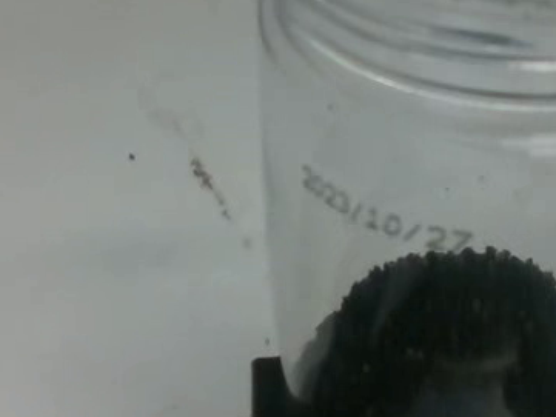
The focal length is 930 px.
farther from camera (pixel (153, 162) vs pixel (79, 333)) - Pixel (153, 162).
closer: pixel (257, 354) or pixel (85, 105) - Pixel (257, 354).
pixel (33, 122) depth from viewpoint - 39.9 cm.
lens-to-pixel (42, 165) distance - 37.8 cm.
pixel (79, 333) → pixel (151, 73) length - 15.1 cm.
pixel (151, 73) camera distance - 42.1 cm.
